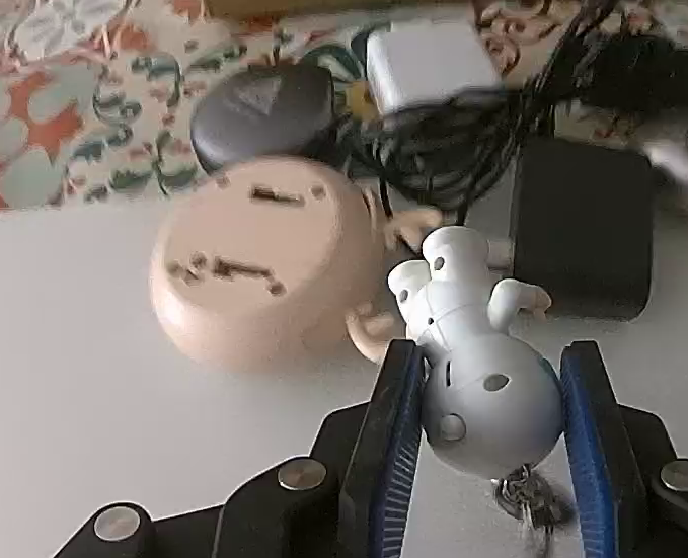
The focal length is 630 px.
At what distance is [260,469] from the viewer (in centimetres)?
17.5

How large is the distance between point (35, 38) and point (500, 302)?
0.32m

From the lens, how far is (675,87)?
187mm

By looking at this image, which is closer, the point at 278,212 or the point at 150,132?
the point at 278,212

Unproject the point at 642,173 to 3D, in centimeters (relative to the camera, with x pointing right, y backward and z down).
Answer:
(8.9, -16.9, -3.1)

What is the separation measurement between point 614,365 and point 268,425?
4.16 inches

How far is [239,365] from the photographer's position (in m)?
0.17

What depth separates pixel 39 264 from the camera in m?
0.23

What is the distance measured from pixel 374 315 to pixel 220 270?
45 millimetres

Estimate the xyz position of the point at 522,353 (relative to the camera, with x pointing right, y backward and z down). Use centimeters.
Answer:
(3.3, -11.2, 1.4)

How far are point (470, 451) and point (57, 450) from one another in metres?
0.14

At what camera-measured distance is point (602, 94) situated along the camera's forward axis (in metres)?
0.19

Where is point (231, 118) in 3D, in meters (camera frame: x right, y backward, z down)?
(-0.041, -0.212, -0.054)

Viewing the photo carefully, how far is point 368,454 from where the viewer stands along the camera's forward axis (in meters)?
0.09

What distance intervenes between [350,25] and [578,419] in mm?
230

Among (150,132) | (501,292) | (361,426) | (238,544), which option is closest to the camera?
(238,544)

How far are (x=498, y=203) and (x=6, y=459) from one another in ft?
0.62

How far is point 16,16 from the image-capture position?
33.1cm

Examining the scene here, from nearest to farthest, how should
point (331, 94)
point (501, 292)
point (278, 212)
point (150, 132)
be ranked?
point (501, 292) → point (278, 212) → point (331, 94) → point (150, 132)

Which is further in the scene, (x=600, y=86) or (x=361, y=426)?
(x=600, y=86)

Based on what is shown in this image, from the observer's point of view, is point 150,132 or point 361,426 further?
point 150,132

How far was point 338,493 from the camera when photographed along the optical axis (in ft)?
0.27

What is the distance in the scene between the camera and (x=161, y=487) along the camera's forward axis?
0.577 ft
